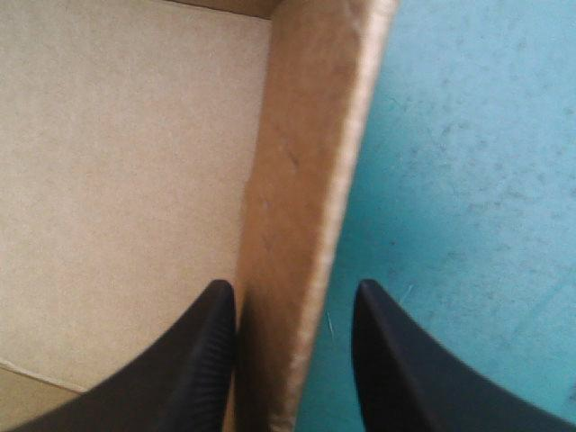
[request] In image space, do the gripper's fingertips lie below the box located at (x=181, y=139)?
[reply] yes
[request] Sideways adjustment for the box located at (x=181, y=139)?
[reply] 1.8 in to the left
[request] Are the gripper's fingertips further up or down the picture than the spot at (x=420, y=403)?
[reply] up
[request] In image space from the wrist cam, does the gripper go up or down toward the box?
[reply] up
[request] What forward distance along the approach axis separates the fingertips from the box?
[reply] about 2.9 in
